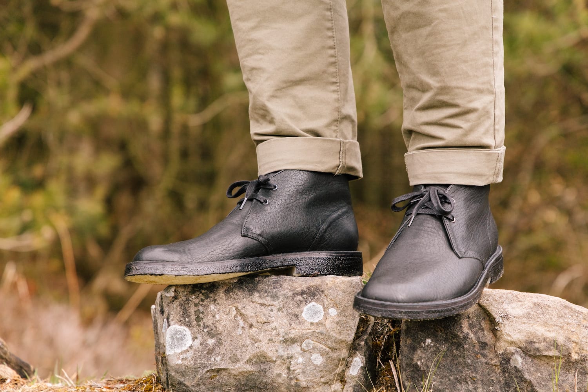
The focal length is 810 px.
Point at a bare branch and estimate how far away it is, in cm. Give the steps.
Position in the image: (59, 49)
Endpoints: (15, 80), (97, 19)
Apparent size = sqrt((97 - 15)^2 + (80 - 19)^2) = 102 px
Physical size: about 31.2 cm
Distance from the camera = focal length * physical size / apparent size = 810 * 31.2 / 102 = 247.8 cm
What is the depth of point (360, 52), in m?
2.334
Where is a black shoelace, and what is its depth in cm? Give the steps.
Position in the image: (425, 203)
Endpoints: (392, 204), (452, 202)
Apparent size = sqrt((452 - 392)^2 + (204 - 202)^2) = 60 px
Physical size: about 7.3 cm
Distance from the camera = focal length * physical size / apparent size = 810 * 7.3 / 60 = 98.5 cm
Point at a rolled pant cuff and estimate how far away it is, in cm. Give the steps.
Position in the image: (310, 156)
Endpoints: (257, 153), (360, 157)
Apparent size = sqrt((360 - 257)^2 + (157 - 153)^2) = 103 px
Physical size: about 13.4 cm
Distance from the camera = focal length * physical size / apparent size = 810 * 13.4 / 103 = 105.4 cm
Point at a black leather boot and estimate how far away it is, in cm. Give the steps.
Position in the image: (265, 235)
Endpoints: (124, 272), (352, 210)
Apparent size = sqrt((352 - 124)^2 + (272 - 210)^2) = 236 px
Physical size: about 30.1 cm
Distance from the camera = focal length * physical size / apparent size = 810 * 30.1 / 236 = 103.3 cm
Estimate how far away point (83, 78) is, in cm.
277.4
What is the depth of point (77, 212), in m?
2.340
